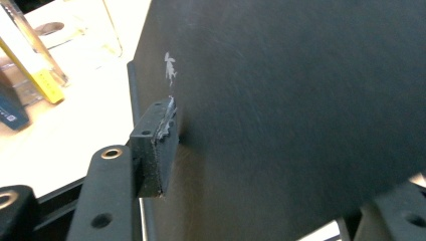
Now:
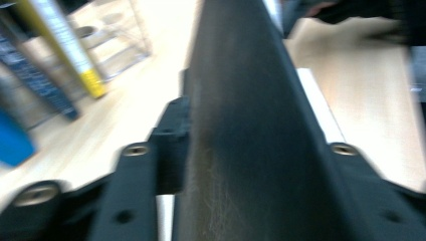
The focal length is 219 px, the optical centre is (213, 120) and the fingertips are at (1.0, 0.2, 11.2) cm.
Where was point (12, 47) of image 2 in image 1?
out of view
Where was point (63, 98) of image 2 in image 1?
[5, 104]
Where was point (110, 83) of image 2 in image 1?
[72, 86]
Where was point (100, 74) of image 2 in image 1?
[62, 76]
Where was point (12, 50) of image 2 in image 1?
out of view
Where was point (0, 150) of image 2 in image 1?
out of view
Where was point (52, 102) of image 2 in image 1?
out of view
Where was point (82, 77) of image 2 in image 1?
[38, 79]
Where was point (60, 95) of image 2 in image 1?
[4, 100]
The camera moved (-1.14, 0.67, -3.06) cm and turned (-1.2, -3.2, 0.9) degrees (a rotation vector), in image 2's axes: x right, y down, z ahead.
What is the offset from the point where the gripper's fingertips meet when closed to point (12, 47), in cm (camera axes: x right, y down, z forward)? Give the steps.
Same point in image 1: out of view, so can't triangulate
Estimated depth ≈ 18.8 cm
Right of the camera = (x − centre x) × depth / focal length = (12 − 213) × 18.8 / 219 = -17.3 cm
Down from the camera = (y − centre y) × depth / focal length = (47 − 120) × 18.8 / 219 = -6.3 cm
Offset = (right, down, depth) − fingertips = (-17.3, -6.3, 18.8) − (1.0, 0.2, 11.2) = (-18.3, -6.5, 7.6) cm
Would closing now pinch that exact spot? no
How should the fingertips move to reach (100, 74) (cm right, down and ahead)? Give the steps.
Same point in image 1: (62, 76)
Lens distortion: small
Without the rotation = (62, 76) rotated by (1.2, 3.2, -0.9) degrees = (78, 75)
Parallax in x = 78 − 100 = -22 px
Pixels from centre = 78 − 213 = -135 px
Depth = (focal length × move right − pixels from centre × move ahead) / parallax = (219 × (-1.14) − (-135) × (-3.06)) / (-22) = (-249.66 − 413.1) / (-22) = -662.76 / (-22) = 30.1 cm
Right of the camera = (x − centre x) × depth / focal length = (100 − 213) × 30.1 / 219 = -15.5 cm
Down from the camera = (y − centre y) × depth / focal length = (74 − 120) × 30.1 / 219 = -6.3 cm
Offset = (right, down, depth) − fingertips = (-15.5, -6.3, 30.1) − (1.0, 0.2, 11.2) = (-16.5, -6.5, 18.9) cm
Would closing now pinch that exact spot? no
